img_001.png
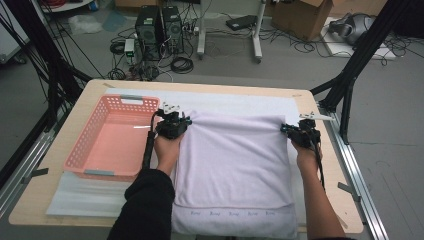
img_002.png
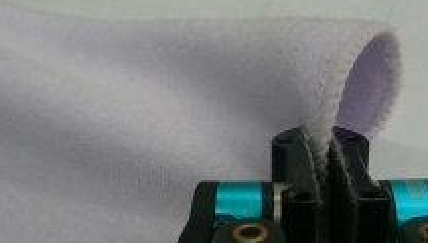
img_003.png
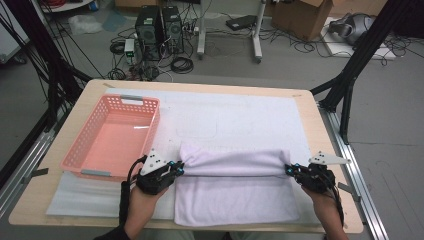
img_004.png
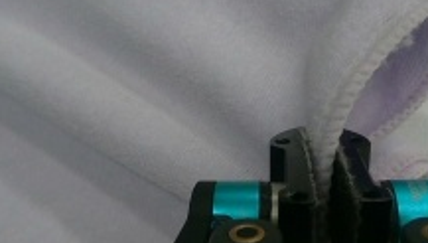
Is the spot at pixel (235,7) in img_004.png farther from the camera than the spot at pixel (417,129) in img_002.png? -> No.
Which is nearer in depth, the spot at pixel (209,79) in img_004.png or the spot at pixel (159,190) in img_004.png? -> spot at pixel (209,79) in img_004.png
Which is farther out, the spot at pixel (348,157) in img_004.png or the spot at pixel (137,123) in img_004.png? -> spot at pixel (137,123) in img_004.png
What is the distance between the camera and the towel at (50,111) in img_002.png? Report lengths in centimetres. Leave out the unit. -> 17.9
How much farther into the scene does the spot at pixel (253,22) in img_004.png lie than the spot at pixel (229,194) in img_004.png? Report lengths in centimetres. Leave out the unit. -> 6.0
